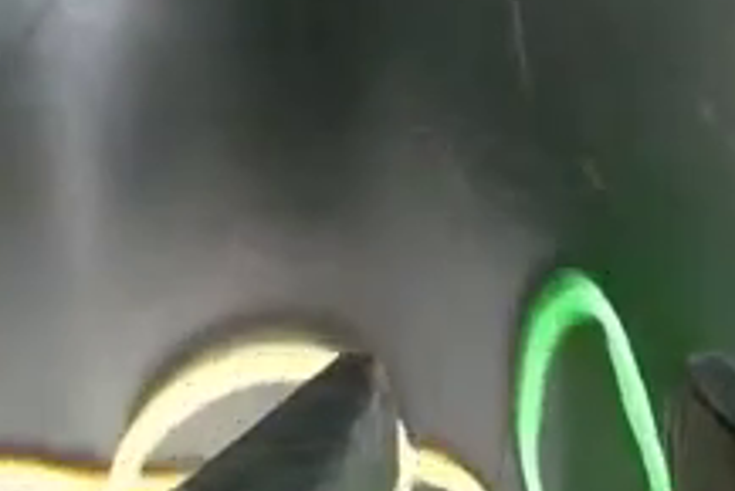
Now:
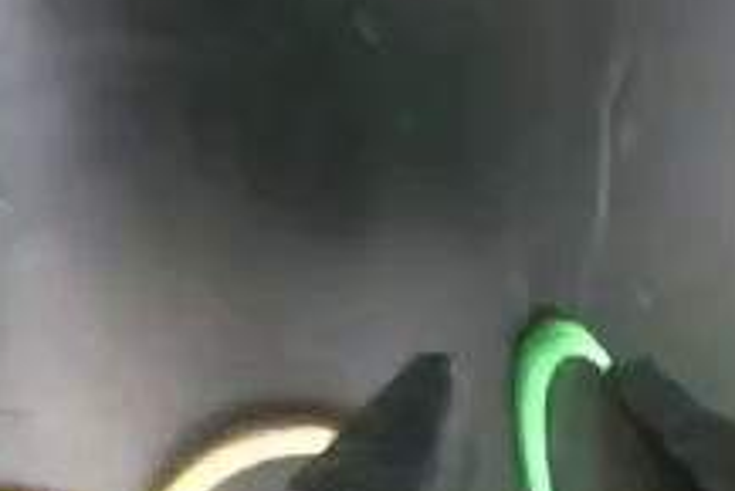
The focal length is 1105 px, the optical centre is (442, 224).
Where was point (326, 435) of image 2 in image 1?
[296, 350]
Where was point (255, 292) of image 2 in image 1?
[197, 212]
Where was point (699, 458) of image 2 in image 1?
on the gripper
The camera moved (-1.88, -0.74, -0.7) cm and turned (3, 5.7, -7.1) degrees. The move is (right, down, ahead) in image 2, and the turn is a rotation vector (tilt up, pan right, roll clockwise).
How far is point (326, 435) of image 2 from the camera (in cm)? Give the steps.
Same point in image 1: (296, 350)
Lens distortion: small
With the camera's turn undone = (296, 350) rotated by (-3, -5.7, 7.1) degrees = (162, 385)
Disparity in x = 162 − 326 = -164 px
Pixels from centre = 162 − 442 = -280 px
Depth = (focal length × move right − pixels from centre × move ahead) / disparity = (1105 × (-1.88) − (-280) × (-0.7)) / (-164) = (-2077.4 − 196) / (-164) = -2273.4 / (-164) = 13.9 cm
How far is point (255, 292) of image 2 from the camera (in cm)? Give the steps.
Same point in image 1: (197, 212)
Lens distortion: small
With the camera's turn undone = (197, 212) rotated by (-3, -5.7, 7.1) degrees = (79, 232)
Disparity in x = 79 − 255 = -176 px
Pixels from centre = 79 − 442 = -363 px
Depth = (focal length × move right − pixels from centre × move ahead) / disparity = (1105 × (-1.88) − (-363) × (-0.7)) / (-176) = (-2077.4 − 254.1) / (-176) = -2331.5 / (-176) = 13.2 cm
